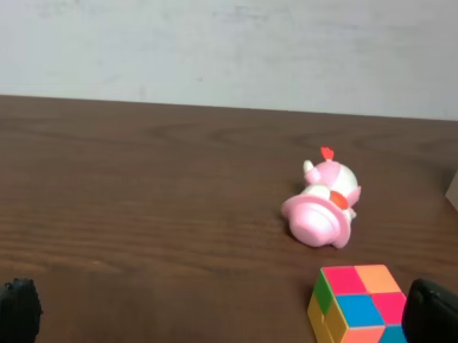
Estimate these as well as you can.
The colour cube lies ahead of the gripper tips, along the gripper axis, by 109 millimeters.
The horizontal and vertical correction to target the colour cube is 91 millimeters right and 117 millimeters down.
